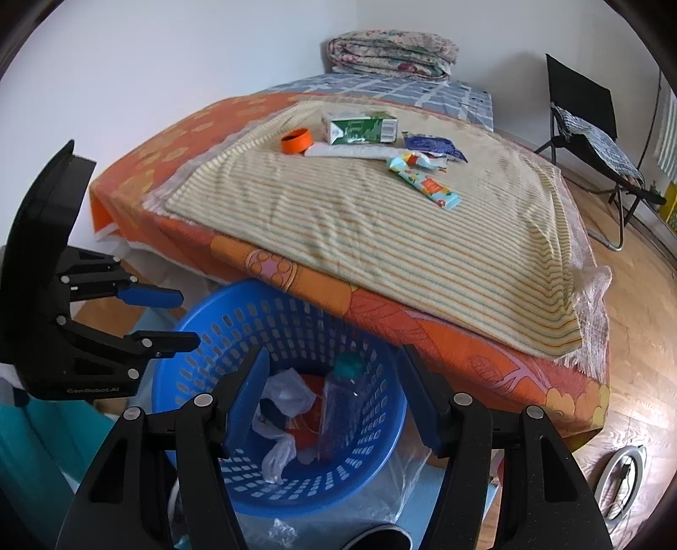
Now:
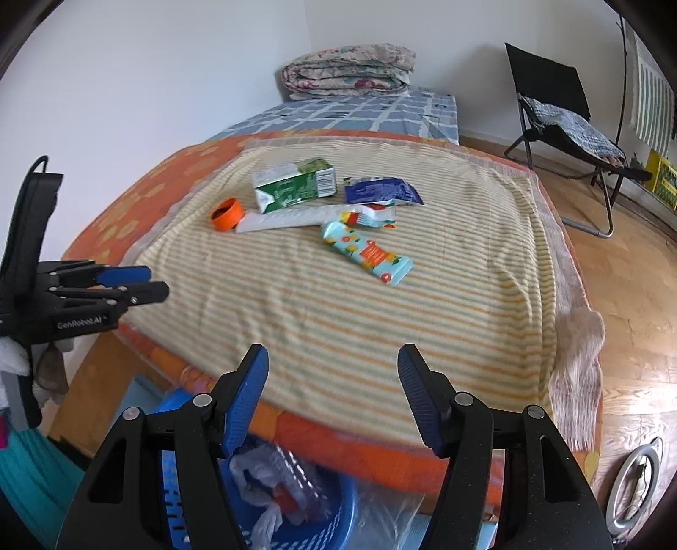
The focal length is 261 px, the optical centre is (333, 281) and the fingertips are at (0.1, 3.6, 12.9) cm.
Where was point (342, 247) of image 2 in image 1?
[405, 176]
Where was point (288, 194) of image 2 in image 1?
[355, 133]
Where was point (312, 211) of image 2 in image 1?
[378, 148]
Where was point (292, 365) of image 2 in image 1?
[366, 251]
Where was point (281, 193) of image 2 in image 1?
[350, 131]
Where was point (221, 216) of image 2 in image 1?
[292, 140]
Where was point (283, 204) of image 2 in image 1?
[349, 141]
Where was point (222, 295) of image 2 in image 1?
[295, 197]
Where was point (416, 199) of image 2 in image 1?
[462, 158]
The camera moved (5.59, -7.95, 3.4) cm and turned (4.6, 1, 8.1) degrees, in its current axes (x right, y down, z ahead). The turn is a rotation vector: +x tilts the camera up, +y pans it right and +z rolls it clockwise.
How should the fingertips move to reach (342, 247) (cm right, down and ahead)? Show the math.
Match in image 1: (405, 176)
Lens distortion: too large to triangulate
Depth by eye ≈ 26.5 cm
Right of the camera = (x - centre x) * depth / focal length = (342 - 333) * 26.5 / 261 = 0.9 cm
Down from the camera = (y - centre y) * depth / focal length = (247 - 281) * 26.5 / 261 = -3.5 cm
Offset = (right, down, depth) - fingertips = (0.9, -3.5, 26.5) - (0.1, 3.6, 12.9) = (0.8, -7.1, 13.6) cm
If I closed now, would that point be between the fingertips? no
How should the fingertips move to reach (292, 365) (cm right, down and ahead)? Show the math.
Match in image 1: (366, 251)
Lens distortion: small
Without the rotation = (366, 251) rotated by (-4.6, -1, -8.1) degrees = (358, 268)
Disparity in y = 268 - 365 = -97 px
Pixels from centre = 268 - 281 = -13 px
Depth = (focal length * move down - pixels from centre * move ahead) / disparity = (261 * (-7.95) - (-13) * 3.4) / (-97) = (-2074.95 - (-44.2)) / (-97) = -2030.75 / (-97) = 20.9 cm
Right of the camera ≈ -3.5 cm
Down from the camera ≈ 7.1 cm
Offset = (right, down, depth) - fingertips = (-3.5, 7.1, 20.9) - (0.1, 3.6, 12.9) = (-3.6, 3.5, 8.0) cm
If I closed now, would that point be between the fingertips? no
